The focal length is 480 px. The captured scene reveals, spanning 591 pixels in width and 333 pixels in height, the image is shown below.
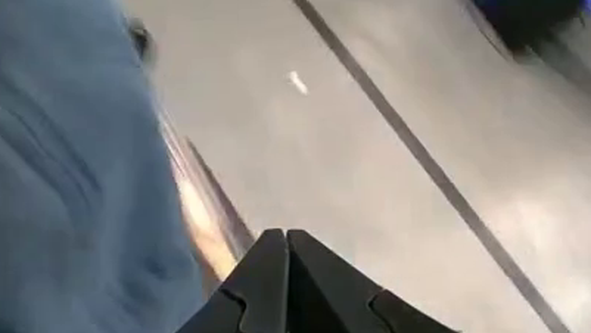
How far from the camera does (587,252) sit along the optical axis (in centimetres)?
198.1

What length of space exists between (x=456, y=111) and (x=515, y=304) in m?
0.791

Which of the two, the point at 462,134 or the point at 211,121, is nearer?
the point at 211,121

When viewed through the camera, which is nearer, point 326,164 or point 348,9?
point 326,164

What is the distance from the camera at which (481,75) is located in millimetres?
2264

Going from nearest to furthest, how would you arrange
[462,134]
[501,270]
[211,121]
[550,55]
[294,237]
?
[294,237] < [211,121] < [501,270] < [462,134] < [550,55]

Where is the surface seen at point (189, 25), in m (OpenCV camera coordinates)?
(-0.371, -0.489, 1.628)

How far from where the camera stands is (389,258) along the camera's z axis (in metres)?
1.527

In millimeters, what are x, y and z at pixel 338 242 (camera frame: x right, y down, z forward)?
(125, 230, 1471)

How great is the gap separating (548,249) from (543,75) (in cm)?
102.3

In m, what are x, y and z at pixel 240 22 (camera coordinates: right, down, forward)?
(-0.204, -0.530, 1.748)

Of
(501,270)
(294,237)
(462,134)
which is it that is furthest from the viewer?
(462,134)

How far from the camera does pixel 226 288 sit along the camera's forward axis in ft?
0.242

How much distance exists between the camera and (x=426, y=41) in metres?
2.210

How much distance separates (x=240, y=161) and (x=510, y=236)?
3.466 ft

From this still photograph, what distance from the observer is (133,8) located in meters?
1.557

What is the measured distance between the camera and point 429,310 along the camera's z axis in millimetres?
1503

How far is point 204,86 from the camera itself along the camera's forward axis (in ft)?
5.025

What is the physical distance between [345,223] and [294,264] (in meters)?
1.447

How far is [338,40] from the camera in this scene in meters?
1.945

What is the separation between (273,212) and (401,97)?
2.702 feet

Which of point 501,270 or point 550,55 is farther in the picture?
point 550,55

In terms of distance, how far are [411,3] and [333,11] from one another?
49.8 centimetres
